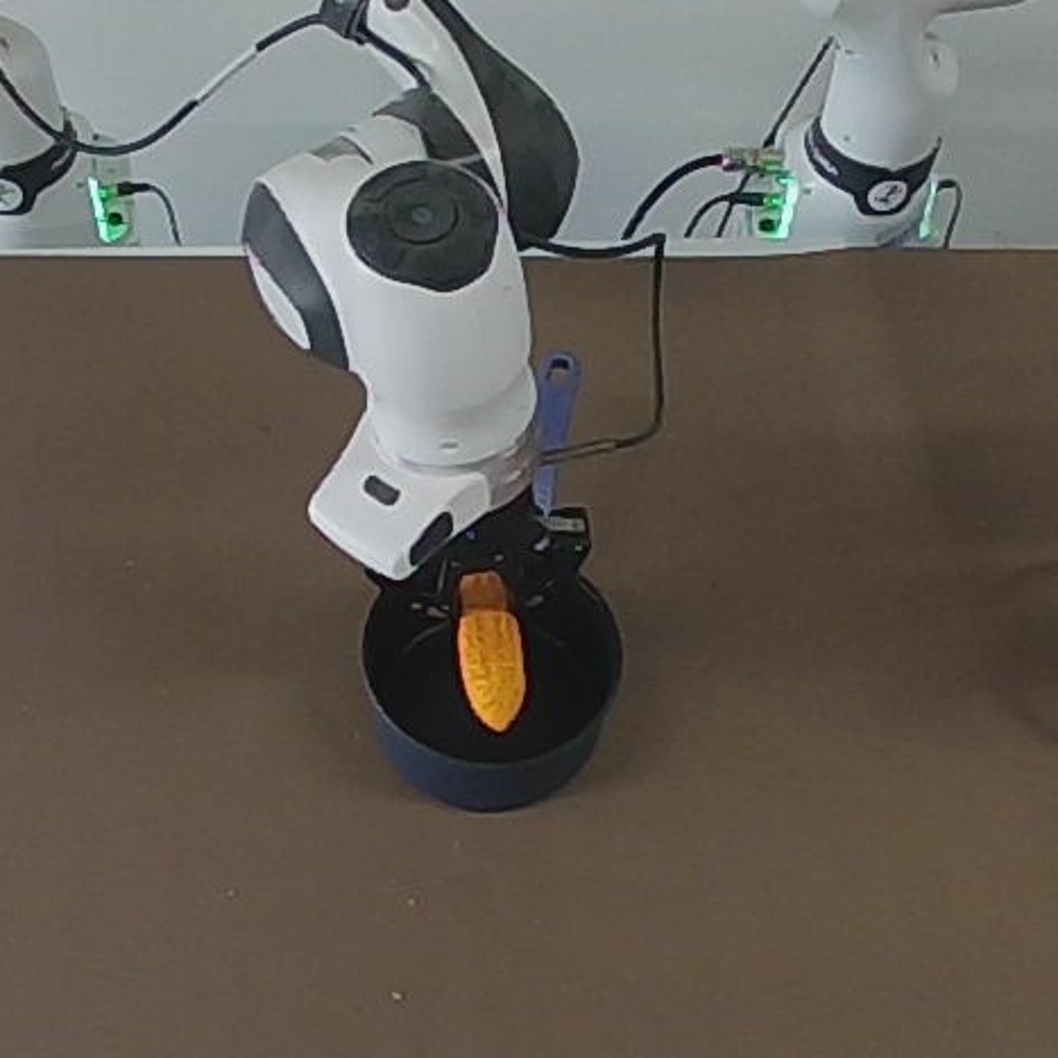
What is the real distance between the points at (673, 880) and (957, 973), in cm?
18.4
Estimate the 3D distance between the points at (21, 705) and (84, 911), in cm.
16.3
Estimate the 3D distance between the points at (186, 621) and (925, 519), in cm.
56.9
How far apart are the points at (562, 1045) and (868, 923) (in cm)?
21.6
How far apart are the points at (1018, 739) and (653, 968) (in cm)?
31.1
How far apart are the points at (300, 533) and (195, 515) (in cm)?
8.2
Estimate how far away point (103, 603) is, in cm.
102.4
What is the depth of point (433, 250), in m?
0.61
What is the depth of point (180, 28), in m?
1.77
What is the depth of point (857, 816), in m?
0.94
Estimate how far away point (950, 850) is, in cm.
92.5
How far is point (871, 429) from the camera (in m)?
1.14
